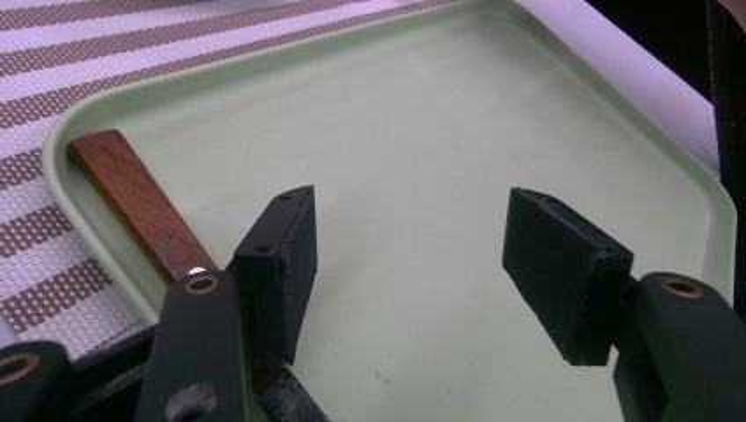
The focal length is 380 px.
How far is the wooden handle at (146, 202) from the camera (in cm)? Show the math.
True span: about 1.4 cm
Endpoints: (122, 220), (161, 191)
Span in the image = sqrt((161 - 122)^2 + (220 - 191)^2) = 49 px
Distance = focal length * true span / span in the image = 380 * 1.4 / 49 = 10.9 cm
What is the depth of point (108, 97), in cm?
13.5
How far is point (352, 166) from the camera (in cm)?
17.9
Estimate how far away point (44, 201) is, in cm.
12.3
